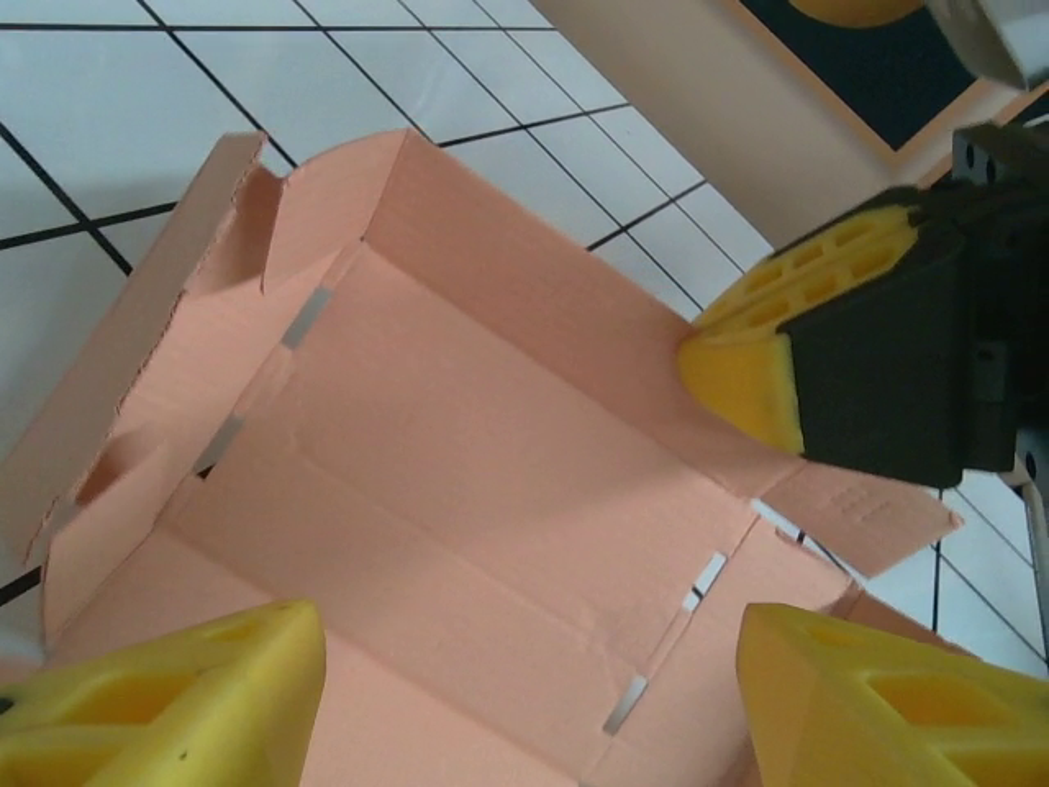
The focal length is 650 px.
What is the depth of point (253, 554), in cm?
17.6
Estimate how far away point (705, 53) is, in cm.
60.1
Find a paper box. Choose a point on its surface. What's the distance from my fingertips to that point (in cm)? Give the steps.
Where the fingertips would meet: pixel (531, 633), depth ≈ 9.4 cm
Paper box: pixel (471, 459), depth ≈ 18.8 cm
Ahead = object depth - fingertip depth = 18.8 - 9.4 = 9.4 cm
Right of the fingertips ≈ -1.6 cm
Down from the fingertips ≈ -1.6 cm
Distance = √(ahead² + right² + down²) = √(9.4² + (-1.6)² + (-1.6)²) = 9.7 cm
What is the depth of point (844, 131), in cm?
56.9
